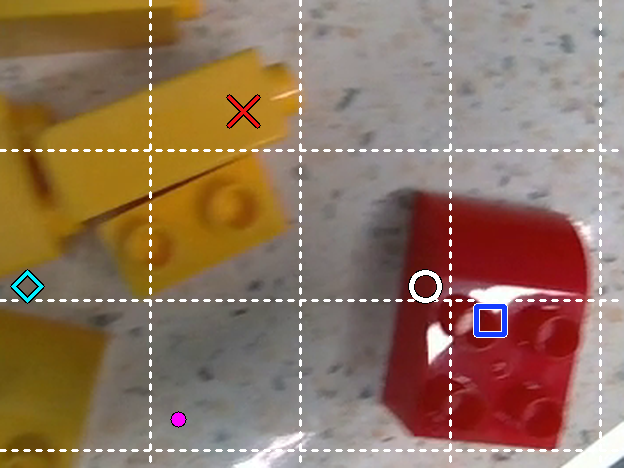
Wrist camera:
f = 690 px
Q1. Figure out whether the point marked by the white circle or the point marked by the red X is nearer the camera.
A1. point marked by the red X

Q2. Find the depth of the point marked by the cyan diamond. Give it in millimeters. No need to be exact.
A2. 135

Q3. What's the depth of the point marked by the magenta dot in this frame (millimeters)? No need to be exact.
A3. 143

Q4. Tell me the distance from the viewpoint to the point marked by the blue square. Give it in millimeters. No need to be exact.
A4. 134

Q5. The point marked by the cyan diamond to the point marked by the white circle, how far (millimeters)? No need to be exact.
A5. 80

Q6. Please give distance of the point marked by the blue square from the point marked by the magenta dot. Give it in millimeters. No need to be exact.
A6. 67

